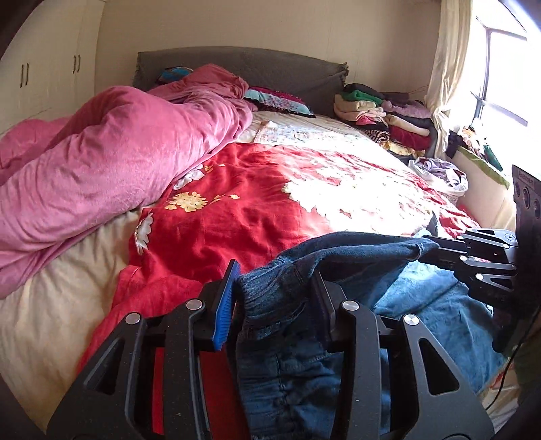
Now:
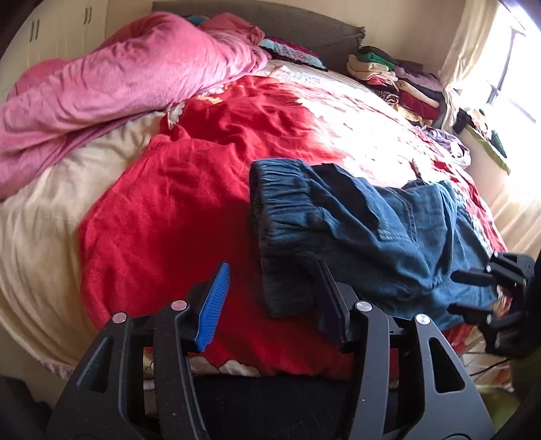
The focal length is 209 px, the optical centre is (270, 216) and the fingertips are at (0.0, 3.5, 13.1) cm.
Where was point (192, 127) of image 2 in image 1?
[163, 253]
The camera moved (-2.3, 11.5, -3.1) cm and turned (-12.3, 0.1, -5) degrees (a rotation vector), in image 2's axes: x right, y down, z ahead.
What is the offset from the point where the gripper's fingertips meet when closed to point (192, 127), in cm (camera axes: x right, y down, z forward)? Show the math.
Same point in image 1: (163, 253)
Lens distortion: too large to triangulate
Depth ≈ 27.8 cm
Right of the camera ≈ -11.7 cm
Down from the camera ≈ -13.3 cm
Offset = (right, down, depth) - fingertips = (-11.7, -13.3, 27.8) - (0.0, 3.5, 13.1) = (-11.7, -16.8, 14.7) cm
Between the fingers? no
